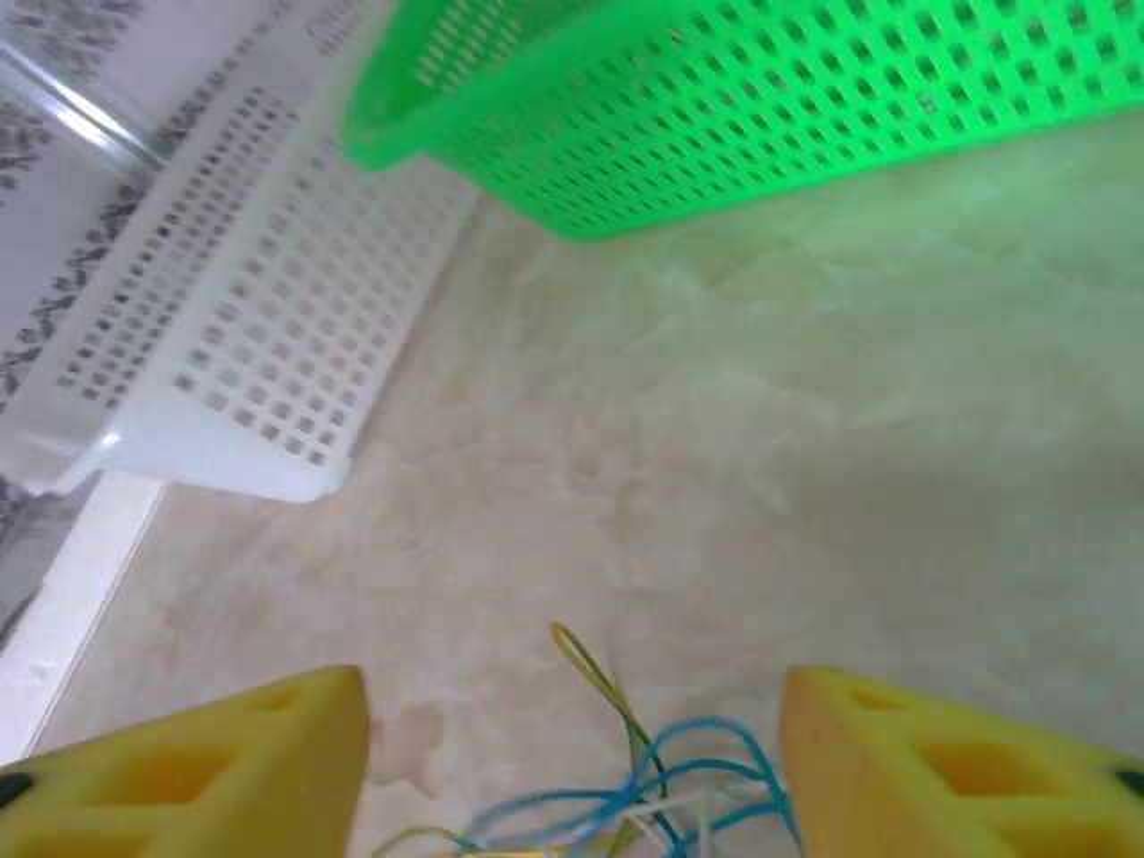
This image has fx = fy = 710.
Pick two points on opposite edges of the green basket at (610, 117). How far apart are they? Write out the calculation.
True span ≈ 23.6 cm
Edge pixels: (345, 119), (1080, 119)
Span in pixels = 1080 - 345 = 735 px
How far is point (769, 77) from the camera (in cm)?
17.8
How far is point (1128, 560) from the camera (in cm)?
13.3
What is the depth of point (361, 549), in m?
0.300
